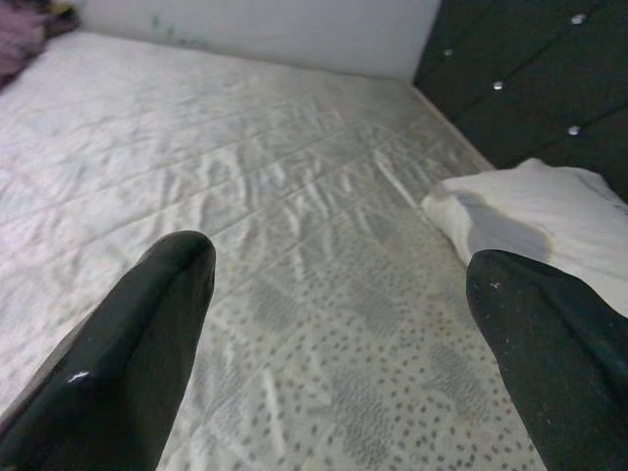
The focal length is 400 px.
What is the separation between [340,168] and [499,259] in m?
0.775

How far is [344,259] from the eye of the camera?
633 mm

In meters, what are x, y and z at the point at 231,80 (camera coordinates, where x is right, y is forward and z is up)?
(-0.238, 1.073, 0.417)

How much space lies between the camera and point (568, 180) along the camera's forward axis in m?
0.680

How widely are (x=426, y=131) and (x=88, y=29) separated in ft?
3.259

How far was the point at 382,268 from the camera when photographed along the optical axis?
64.0 cm

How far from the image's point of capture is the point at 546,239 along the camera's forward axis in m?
0.561

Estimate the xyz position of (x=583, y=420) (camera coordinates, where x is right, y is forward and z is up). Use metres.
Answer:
(0.042, 0.063, -0.029)

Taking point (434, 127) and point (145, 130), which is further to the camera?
point (434, 127)

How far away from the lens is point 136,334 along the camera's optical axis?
0.062 metres

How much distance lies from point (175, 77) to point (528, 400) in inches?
43.64

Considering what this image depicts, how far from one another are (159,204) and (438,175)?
2.033 feet

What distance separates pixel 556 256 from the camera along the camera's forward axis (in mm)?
535

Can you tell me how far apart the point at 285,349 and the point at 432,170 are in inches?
24.79

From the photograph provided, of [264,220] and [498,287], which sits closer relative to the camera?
[498,287]

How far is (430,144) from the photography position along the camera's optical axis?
41.49 inches

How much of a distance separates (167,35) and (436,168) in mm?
875

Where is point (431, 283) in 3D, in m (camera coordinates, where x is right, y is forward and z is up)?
(0.180, 0.643, -0.077)

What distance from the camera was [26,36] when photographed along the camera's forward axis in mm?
906

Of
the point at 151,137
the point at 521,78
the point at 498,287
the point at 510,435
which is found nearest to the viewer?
the point at 498,287

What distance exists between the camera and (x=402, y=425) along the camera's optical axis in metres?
0.443

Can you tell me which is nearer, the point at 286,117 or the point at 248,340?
the point at 248,340

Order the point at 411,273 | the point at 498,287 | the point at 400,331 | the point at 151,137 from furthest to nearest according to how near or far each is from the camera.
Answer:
the point at 151,137, the point at 411,273, the point at 400,331, the point at 498,287
